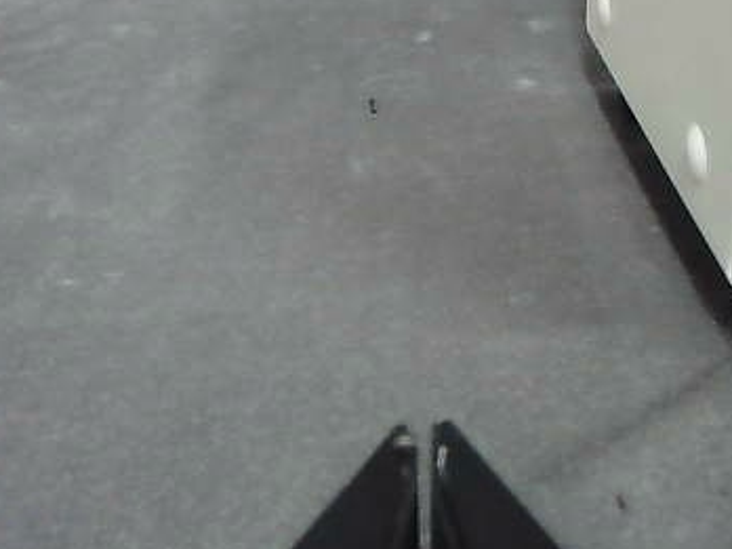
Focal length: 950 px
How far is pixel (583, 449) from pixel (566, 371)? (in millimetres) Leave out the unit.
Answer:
32
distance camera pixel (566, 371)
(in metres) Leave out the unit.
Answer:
0.300
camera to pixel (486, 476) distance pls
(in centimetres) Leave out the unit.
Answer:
10.0
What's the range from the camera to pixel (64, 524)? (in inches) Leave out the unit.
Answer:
10.9
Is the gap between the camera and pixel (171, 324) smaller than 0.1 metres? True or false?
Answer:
false
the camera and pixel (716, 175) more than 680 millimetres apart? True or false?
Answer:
false
